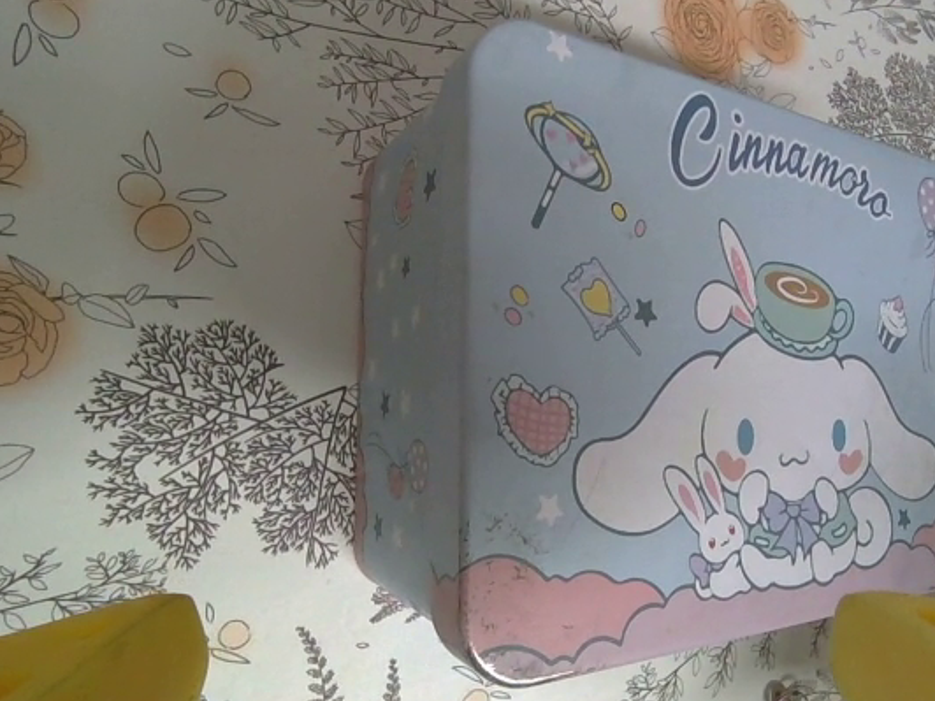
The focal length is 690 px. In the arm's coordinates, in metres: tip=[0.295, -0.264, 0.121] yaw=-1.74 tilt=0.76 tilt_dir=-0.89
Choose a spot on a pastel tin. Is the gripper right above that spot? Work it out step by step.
Pastel tin: at (661, 426)
Where the gripper would land: (437, 577)
Error right in the picture ≈ 0.049 m
Error up in the picture ≈ 0.027 m
Picture right, in the arm's axes = (cos(yaw), sin(yaw)) = (cos(-1.74), sin(-1.74)) = (-0.168, -0.986)
Picture up, in the arm's axes = (-sin(yaw), cos(yaw)) = (0.986, -0.168)
Move = error right · picture right + error up · picture up = 0.049 · (-0.168, -0.986) + 0.027 · (0.986, -0.168) = (0.018, -0.053) m
Goal = tip + move = (0.295, -0.264) + (0.018, -0.053) = (0.313, -0.317) m
Length of the move = √(0.018² + (-0.053)²) = 0.056 m
Lined up (within 0.02 m)? 0.056 ≥ 0.02, so no
